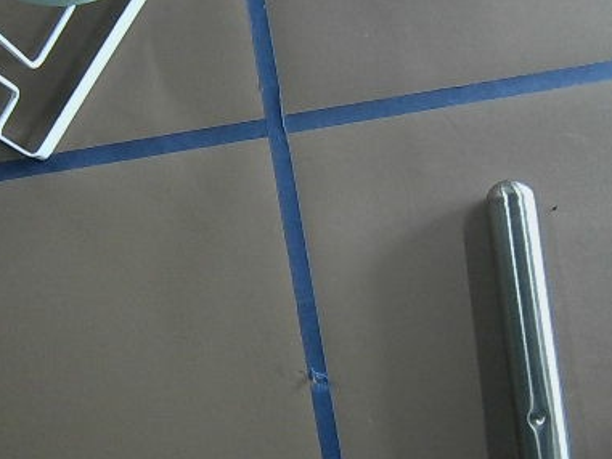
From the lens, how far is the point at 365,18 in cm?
39.3

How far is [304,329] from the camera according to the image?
1.264 ft

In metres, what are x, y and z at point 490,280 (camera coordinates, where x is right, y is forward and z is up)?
(0.096, 0.387, -0.026)

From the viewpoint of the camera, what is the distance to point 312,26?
392mm

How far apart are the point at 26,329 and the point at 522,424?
0.838ft

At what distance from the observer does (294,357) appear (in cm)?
38.5

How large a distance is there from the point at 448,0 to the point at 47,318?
0.875ft

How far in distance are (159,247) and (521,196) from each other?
7.28 inches

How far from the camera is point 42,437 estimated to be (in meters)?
0.381

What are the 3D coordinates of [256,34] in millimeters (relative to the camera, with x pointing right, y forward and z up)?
(-26, 392, 102)

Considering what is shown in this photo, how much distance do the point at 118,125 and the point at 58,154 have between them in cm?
3.4

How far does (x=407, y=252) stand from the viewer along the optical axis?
38.7cm

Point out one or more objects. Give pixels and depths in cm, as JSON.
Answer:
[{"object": "cup rack", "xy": [31, 87], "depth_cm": 38.8}, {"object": "steel muddler", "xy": [535, 390], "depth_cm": 36.7}]

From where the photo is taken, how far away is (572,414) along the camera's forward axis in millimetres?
384

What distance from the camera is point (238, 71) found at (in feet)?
1.283
